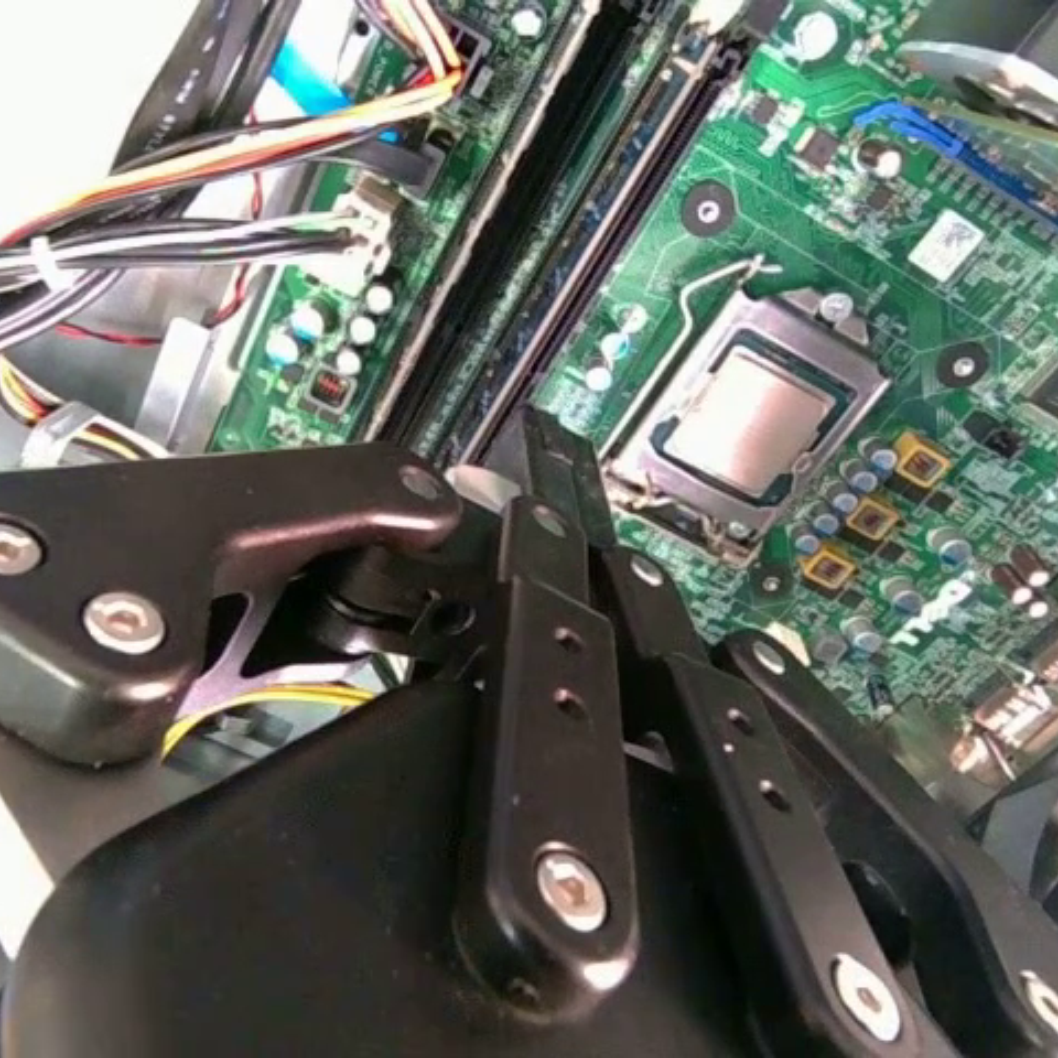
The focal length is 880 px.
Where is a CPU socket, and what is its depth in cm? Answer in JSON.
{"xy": [726, 435], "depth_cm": 21.9}
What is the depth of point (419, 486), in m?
0.119
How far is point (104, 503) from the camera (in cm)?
8.6
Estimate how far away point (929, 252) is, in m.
0.197
